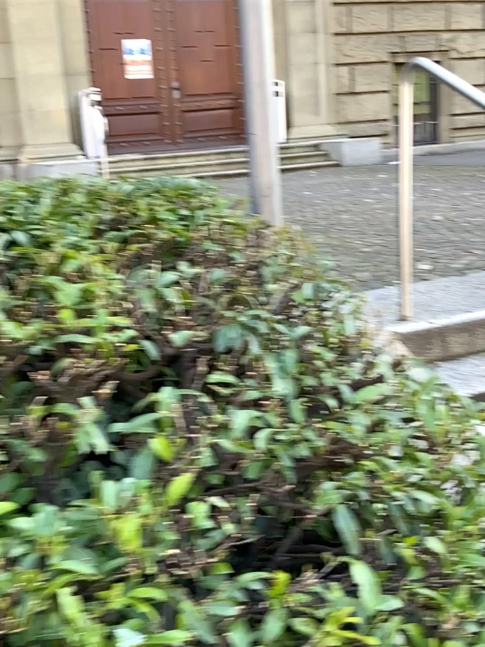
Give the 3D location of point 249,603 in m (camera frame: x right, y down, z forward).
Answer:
(0.01, 0.42, 1.23)

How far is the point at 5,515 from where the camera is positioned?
1351 millimetres

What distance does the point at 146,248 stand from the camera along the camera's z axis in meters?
2.07

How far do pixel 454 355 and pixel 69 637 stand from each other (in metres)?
2.20

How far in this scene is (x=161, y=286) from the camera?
6.20 feet

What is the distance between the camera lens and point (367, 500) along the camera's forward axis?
4.86 ft

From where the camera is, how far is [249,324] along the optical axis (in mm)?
1828

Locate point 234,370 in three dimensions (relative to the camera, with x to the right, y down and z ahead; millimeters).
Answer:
(-20, 105, 1815)

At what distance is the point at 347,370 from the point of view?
1771mm

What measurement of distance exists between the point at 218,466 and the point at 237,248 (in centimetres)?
77

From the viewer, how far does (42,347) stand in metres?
1.66

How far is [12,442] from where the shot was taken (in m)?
1.51

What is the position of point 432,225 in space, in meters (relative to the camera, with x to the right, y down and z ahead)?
(1.13, -0.58, 4.84)

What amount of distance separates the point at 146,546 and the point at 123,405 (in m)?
0.35

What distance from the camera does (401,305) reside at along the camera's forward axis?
315cm

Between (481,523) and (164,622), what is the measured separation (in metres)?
0.58
